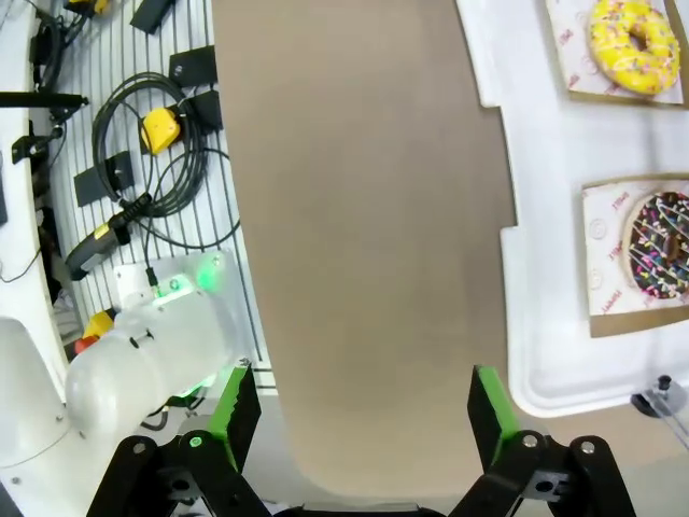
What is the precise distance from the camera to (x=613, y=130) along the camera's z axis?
0.27 metres

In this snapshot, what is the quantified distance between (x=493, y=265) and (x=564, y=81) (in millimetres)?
175

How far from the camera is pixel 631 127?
0.26 metres

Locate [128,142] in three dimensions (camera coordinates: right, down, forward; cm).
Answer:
(-35.5, -20.4, 54.9)

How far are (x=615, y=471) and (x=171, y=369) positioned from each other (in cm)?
47.2

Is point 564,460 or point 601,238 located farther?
point 601,238

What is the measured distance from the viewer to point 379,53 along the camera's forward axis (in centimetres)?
31.1

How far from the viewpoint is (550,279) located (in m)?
0.31

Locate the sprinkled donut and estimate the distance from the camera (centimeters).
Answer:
(659, 246), 24.4 centimeters

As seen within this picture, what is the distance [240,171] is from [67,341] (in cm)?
60.1

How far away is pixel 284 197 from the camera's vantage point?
361 millimetres

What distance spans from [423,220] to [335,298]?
0.366 feet

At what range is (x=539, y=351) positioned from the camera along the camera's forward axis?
0.32 metres

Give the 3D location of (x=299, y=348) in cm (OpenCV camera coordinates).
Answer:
(-4.7, 8.3, 39.3)

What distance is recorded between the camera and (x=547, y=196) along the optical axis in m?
0.30

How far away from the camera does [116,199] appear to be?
550mm

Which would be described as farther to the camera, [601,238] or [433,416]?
[433,416]

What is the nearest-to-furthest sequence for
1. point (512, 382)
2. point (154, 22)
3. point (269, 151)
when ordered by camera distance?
point (512, 382) → point (269, 151) → point (154, 22)
